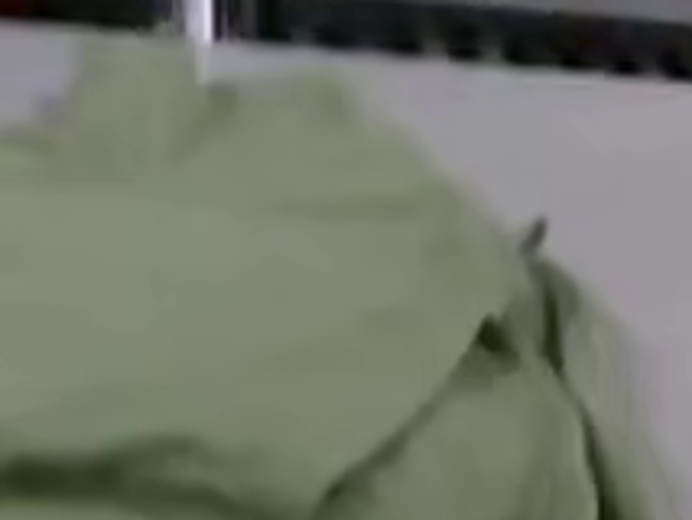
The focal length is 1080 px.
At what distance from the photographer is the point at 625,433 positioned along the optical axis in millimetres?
354

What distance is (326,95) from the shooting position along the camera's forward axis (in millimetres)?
622

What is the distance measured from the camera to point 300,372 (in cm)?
37.9

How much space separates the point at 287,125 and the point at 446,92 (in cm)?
11.5

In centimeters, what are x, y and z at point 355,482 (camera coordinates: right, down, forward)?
(0.3, 6.9, 33.8)

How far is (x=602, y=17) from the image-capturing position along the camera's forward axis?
1461mm

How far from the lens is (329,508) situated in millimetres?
328

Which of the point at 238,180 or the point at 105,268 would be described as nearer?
the point at 105,268

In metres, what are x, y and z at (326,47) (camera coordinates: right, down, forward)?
(-0.017, -0.265, 1.427)

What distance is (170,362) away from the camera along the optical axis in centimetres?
38.4

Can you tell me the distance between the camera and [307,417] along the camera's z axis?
353mm

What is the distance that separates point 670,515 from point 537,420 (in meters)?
0.056

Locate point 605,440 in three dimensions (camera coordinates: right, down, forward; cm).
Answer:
(8.6, 5.9, 34.7)

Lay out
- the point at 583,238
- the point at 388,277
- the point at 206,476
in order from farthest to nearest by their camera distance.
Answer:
the point at 583,238, the point at 388,277, the point at 206,476

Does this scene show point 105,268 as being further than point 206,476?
Yes

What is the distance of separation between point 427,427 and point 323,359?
0.049 metres

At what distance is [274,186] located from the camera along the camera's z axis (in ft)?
1.716

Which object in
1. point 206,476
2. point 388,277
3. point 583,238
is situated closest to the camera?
point 206,476

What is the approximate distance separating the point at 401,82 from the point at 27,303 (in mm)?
306

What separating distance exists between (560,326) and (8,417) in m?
0.192

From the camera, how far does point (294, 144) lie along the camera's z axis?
22.19 inches

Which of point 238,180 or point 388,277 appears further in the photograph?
point 238,180

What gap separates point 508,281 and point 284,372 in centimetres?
10.4
